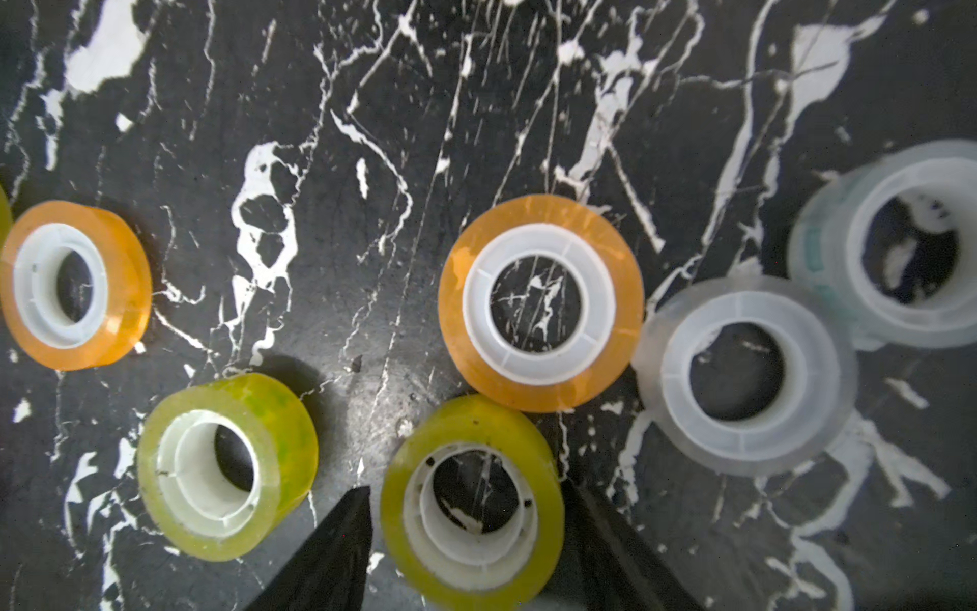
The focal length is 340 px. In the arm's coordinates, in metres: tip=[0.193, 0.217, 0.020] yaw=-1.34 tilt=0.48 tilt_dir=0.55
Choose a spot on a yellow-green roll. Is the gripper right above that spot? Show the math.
Yellow-green roll: at (471, 420)
Spot straight below the gripper: (480, 488)
Error right in the picture ~ 0.000 m
Error up in the picture ~ 0.025 m
Picture right, in the arm's axes = (cos(yaw), sin(yaw)) = (cos(-1.34), sin(-1.34)) = (0.229, -0.973)
Picture up, in the arm's axes = (-sin(yaw), cos(yaw)) = (0.973, 0.229)
Move = error right * picture right + error up * picture up = 0.000 * (0.229, -0.973) + 0.025 * (0.973, 0.229) = (0.024, 0.006) m
Target = tip + move = (0.193, 0.217) + (0.024, 0.006) = (0.217, 0.223) m
Length of the move = sqrt(0.024**2 + 0.006**2) = 0.025 m
Lined up (within 0.02 m)? 0.025 >= 0.02, so no
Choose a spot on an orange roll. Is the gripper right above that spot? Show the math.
Orange roll: at (540, 211)
Spot straight below the gripper: (480, 488)
Error right in the picture ~ 0.016 m
Error up in the picture ~ 0.075 m
Picture right, in the arm's axes = (cos(yaw), sin(yaw)) = (cos(-1.34), sin(-1.34)) = (0.229, -0.973)
Picture up, in the arm's axes = (-sin(yaw), cos(yaw)) = (0.973, 0.229)
Move = error right * picture right + error up * picture up = 0.016 * (0.229, -0.973) + 0.075 * (0.973, 0.229) = (0.077, 0.002) m
Target = tip + move = (0.193, 0.217) + (0.077, 0.002) = (0.270, 0.219) m
Length of the move = sqrt(0.077**2 + 0.002**2) = 0.077 m
Lined up (within 0.02 m)? 0.077 >= 0.02, so no
